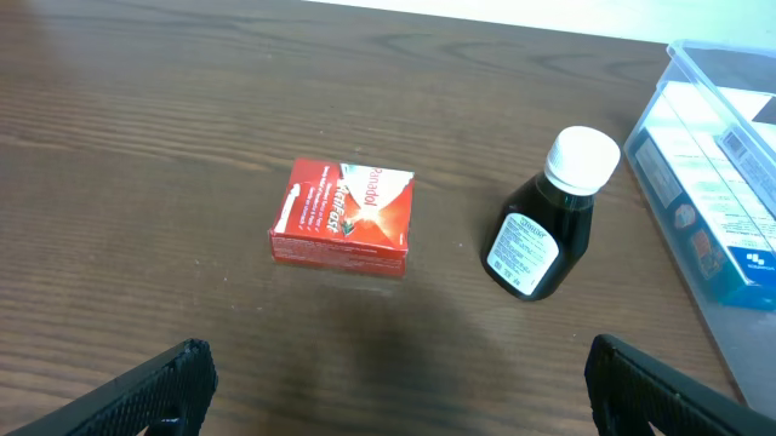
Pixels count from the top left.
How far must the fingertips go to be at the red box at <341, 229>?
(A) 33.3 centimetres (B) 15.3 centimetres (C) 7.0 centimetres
B
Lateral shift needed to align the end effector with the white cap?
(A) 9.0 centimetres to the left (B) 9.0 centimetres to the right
B
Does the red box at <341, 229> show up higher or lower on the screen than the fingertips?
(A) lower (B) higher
B
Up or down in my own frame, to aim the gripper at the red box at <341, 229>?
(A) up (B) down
B
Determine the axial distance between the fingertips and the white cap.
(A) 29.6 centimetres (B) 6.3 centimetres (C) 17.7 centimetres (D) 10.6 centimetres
D
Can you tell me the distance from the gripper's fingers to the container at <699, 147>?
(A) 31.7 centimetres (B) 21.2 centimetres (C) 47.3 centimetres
A
